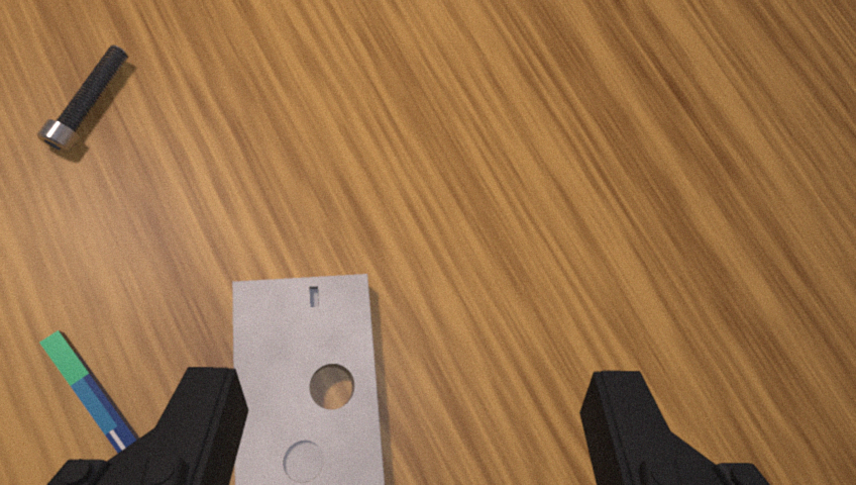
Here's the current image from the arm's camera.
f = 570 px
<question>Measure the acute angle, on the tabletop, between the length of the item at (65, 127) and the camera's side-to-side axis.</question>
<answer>about 69°</answer>
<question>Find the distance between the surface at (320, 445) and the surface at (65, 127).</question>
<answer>about 23 centimeters</answer>
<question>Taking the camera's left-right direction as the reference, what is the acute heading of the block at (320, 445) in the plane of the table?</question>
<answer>about 84°</answer>
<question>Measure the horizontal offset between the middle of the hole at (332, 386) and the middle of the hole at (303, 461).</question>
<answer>about 4 centimeters</answer>
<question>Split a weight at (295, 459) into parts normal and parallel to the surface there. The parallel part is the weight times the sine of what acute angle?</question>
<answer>about 0°</answer>
